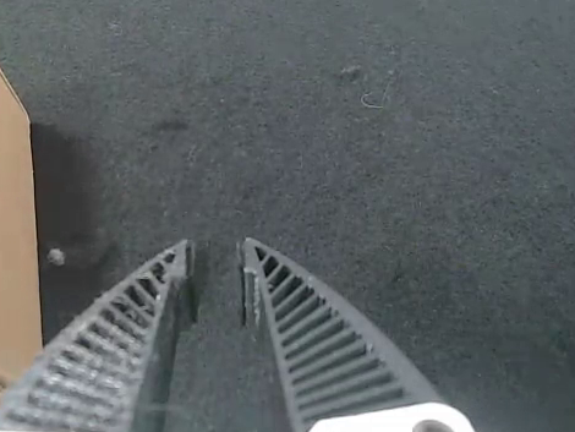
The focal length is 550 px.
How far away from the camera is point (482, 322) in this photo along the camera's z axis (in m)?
0.201

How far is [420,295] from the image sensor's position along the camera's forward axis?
20.7 centimetres

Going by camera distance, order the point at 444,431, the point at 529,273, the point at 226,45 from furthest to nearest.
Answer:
the point at 226,45, the point at 529,273, the point at 444,431

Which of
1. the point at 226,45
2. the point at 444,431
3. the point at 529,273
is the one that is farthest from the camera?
the point at 226,45

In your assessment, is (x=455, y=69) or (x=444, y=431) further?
(x=455, y=69)

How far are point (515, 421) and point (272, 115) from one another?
0.153 metres

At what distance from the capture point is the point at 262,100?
26.0cm

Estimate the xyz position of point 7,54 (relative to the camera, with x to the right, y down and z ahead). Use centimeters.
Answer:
(-15.0, -8.7, 28.6)

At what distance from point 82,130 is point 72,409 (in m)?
0.195

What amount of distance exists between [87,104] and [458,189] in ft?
0.577

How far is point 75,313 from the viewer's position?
0.680 ft

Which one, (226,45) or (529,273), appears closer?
(529,273)

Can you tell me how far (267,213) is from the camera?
22.8 centimetres

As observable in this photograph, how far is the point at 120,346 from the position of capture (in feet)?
0.323

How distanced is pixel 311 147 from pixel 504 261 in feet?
0.292

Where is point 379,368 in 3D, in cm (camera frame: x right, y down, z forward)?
(1.5, 2.6, 9.6)

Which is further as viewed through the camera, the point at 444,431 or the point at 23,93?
the point at 23,93

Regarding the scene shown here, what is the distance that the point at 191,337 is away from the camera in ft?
0.665

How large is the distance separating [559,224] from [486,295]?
43 mm

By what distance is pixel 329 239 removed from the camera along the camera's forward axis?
0.722 feet

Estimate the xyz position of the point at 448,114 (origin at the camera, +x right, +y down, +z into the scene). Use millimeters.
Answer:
(71, -45, 249)

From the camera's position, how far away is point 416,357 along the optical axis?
0.196 metres

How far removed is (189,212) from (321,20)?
129 millimetres
